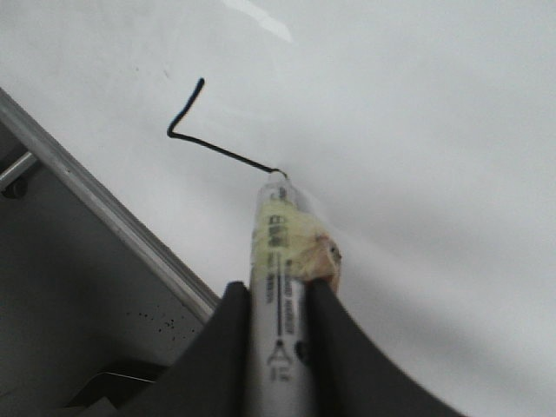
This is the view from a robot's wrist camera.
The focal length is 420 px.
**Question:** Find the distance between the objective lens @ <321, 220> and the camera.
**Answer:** This photo doesn't show any objective lens.

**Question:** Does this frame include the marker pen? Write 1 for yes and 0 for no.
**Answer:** 1

